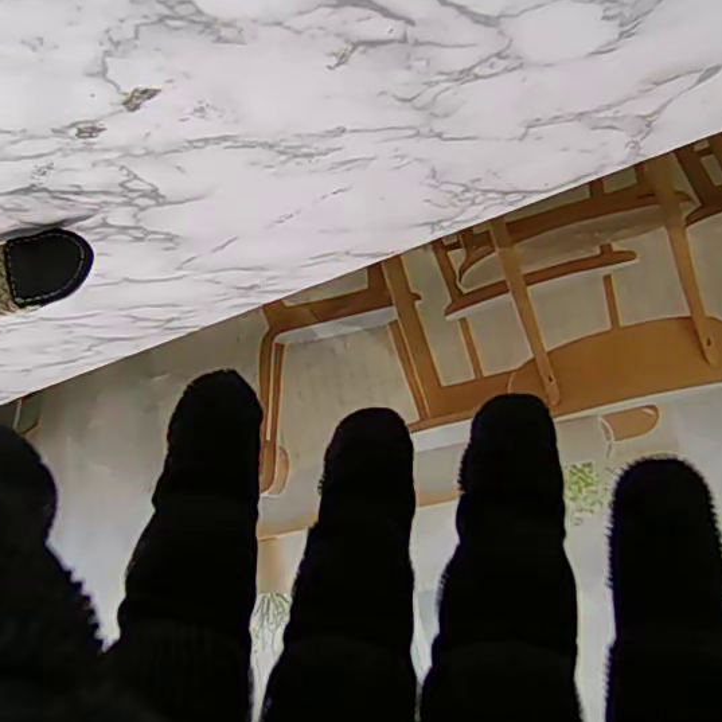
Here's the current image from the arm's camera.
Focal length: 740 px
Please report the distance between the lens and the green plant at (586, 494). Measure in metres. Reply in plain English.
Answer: In camera coordinates, the green plant at (586, 494) has a depth of 0.568 metres.
